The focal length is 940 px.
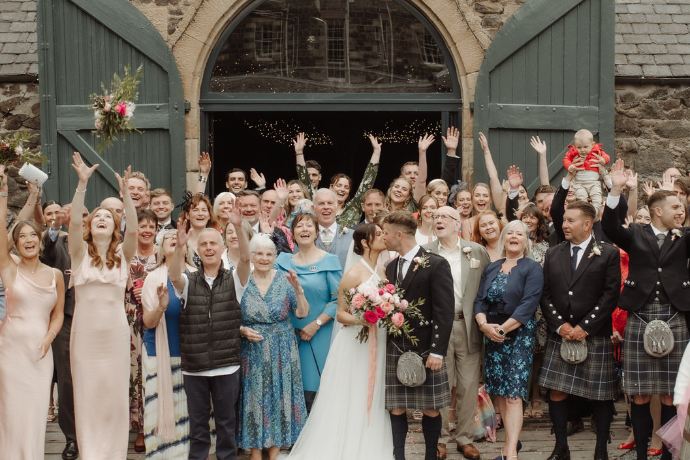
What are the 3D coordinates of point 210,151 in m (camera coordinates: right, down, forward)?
(-1.38, -0.82, 9.78)

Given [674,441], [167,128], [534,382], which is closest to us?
[674,441]

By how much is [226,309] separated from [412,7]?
4.10m

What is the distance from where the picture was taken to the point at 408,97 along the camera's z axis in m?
9.07

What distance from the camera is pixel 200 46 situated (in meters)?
8.63

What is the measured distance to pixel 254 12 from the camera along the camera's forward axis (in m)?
8.88

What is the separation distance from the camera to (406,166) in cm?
860

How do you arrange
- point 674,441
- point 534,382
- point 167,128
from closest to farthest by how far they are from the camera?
1. point 674,441
2. point 534,382
3. point 167,128

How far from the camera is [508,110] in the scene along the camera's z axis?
8564 millimetres

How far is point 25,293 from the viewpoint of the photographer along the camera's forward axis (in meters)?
6.07

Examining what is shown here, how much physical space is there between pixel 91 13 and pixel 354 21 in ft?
7.85

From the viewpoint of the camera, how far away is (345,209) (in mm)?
8373

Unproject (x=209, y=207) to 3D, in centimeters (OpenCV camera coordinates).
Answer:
(-93, -15, 649)

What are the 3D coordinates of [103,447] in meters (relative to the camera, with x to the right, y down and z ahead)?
(-1.50, 1.36, 5.99)

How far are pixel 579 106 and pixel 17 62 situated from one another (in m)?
5.62

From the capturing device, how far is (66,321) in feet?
22.1

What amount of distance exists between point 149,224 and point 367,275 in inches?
62.8

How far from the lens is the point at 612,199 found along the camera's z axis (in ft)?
19.9

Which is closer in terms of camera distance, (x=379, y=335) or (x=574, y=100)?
(x=379, y=335)

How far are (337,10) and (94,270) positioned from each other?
407 cm

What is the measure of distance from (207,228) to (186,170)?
262cm

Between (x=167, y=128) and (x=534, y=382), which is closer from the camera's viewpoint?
(x=534, y=382)

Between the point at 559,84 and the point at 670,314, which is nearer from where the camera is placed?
the point at 670,314
